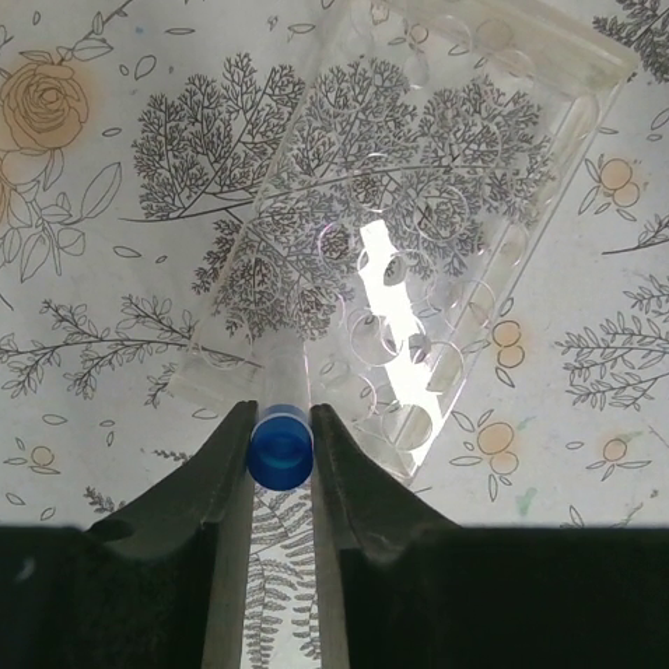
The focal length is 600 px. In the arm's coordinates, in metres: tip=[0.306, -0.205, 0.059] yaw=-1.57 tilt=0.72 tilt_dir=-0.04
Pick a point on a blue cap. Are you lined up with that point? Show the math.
Blue cap: pixel (280, 438)
Where the gripper would land, going straight down: (285, 415)
Error right in the picture ≈ -0.001 m
Error up in the picture ≈ 0.005 m, ignoring height (the point only appears below the landing spot because of the viewpoint)
Picture right, in the arm's axes = (cos(yaw), sin(yaw)) = (cos(-1.57), sin(-1.57)) = (0.001, -1.000)
Picture up, in the arm's axes = (-sin(yaw), cos(yaw)) = (1.000, 0.001)
Move = error right * picture right + error up * picture up = -0.001 * (0.001, -1.000) + 0.005 * (1.000, 0.001) = (0.005, 0.001) m
Target = tip + move = (0.306, -0.205) + (0.005, 0.001) = (0.311, -0.204) m
Length of the move = sqrt(0.005^2 + 0.001^2) = 0.005 m
Lined up (within 0.02 m)? 0.005 < 0.02, so yes
